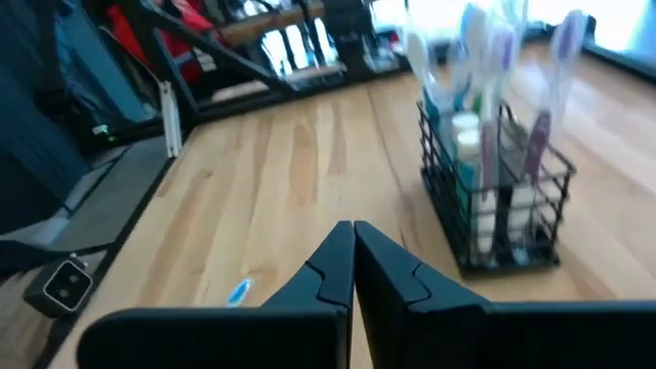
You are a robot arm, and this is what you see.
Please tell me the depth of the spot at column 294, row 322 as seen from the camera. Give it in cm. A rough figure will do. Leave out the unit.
3
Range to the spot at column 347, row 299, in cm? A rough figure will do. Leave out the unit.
6
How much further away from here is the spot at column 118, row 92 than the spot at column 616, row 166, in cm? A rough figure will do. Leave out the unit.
276
